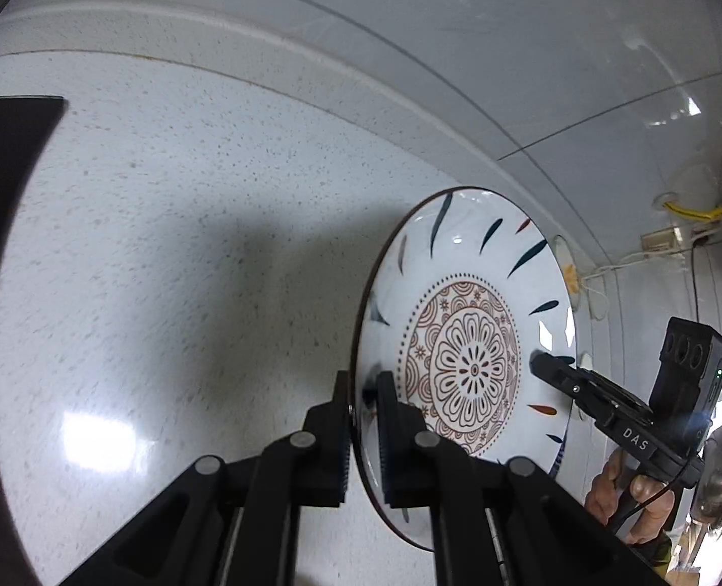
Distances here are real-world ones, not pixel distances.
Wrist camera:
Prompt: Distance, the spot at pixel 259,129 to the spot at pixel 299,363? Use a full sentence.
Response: Measured point to point, the spot at pixel 259,129 and the spot at pixel 299,363 are 18.3 centimeters apart.

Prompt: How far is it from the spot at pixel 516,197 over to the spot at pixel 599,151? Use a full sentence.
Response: As the crow flies, the spot at pixel 516,197 to the spot at pixel 599,151 is 14.3 centimeters.

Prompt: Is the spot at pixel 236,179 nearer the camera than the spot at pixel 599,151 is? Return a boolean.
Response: True

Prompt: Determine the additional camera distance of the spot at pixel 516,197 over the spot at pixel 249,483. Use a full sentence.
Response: The difference in camera distance, the spot at pixel 516,197 minus the spot at pixel 249,483, is 31.6 centimeters.

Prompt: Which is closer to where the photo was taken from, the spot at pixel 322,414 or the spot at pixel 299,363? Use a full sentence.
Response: The spot at pixel 322,414 and the spot at pixel 299,363 differ in depth, and the closer of them is the spot at pixel 322,414.

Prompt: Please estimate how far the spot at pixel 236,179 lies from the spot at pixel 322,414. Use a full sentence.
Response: The spot at pixel 236,179 and the spot at pixel 322,414 are 17.6 centimeters apart.

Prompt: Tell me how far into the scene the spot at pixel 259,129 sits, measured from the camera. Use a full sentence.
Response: The scene depth at the spot at pixel 259,129 is 21.4 centimeters.

